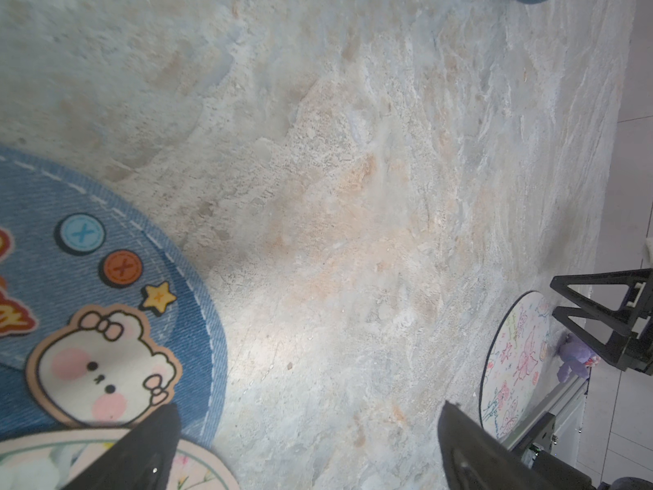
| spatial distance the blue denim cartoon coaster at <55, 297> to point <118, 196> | 4.0 cm. |
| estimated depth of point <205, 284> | 12.3 cm. |
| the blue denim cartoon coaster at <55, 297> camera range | 9.3 cm. |
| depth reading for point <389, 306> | 20.0 cm. |
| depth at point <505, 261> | 29.8 cm. |
